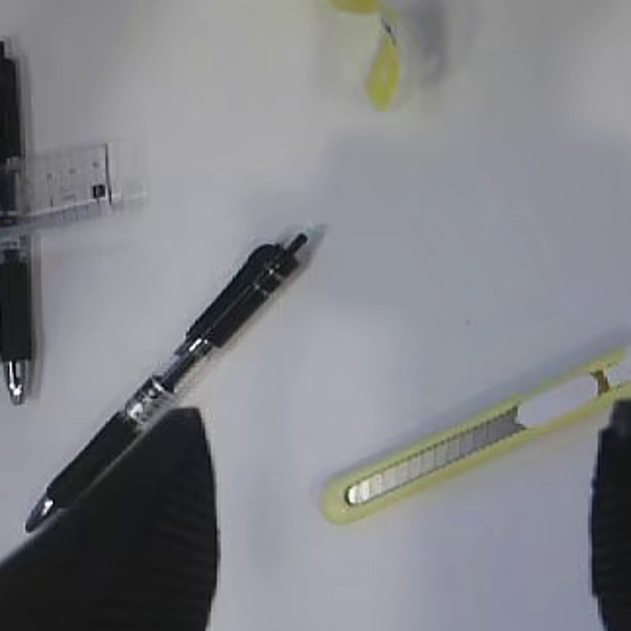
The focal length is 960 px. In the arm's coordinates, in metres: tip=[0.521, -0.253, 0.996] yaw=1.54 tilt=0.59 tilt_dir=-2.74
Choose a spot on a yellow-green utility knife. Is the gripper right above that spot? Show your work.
Yellow-green utility knife: pixel (501, 432)
Spot straight below the gripper: (551, 367)
Error right in the image: about -0.016 m
Error up in the image: about -0.021 m
Image right, in the arm's axes = (cos(yaw), sin(yaw)) = (cos(1.54), sin(1.54)) = (0.031, 1.000)
Image up, in the arm's axes = (-sin(yaw), cos(yaw)) = (-1.000, 0.031)
Move = error right * image right + error up * image up = -0.016 * (0.031, 1.000) + (-0.021) * (-1.000, 0.031) = (0.021, -0.017) m
New position = tip + move = (0.521, -0.253) + (0.021, -0.017) = (0.542, -0.270) m
Length of the move = sqrt(0.021^2 + (-0.017)^2) = 0.027 m
Lined up (within 0.02 m)? 0.027 >= 0.02, so no
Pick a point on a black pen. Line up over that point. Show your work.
Black pen: pixel (168, 379)
Spot straight below the gripper: (551, 367)
Error right in the image: about -0.138 m
Error up in the image: about -0.004 m
Image right, in the arm's axes = (cos(yaw), sin(yaw)) = (cos(1.54), sin(1.54)) = (0.031, 1.000)
Image up, in the arm's axes = (-sin(yaw), cos(yaw)) = (-1.000, 0.031)
Move = error right * image right + error up * image up = -0.138 * (0.031, 1.000) + (-0.004) * (-1.000, 0.031) = (0.000, -0.138) m
New position = tip + move = (0.521, -0.253) + (0.000, -0.138) = (0.521, -0.391) m
Length of the move = sqrt(0.000^2 + (-0.138)^2) = 0.138 m
Lined up before the move (within 0.02 m)? 0.138 >= 0.02, so no
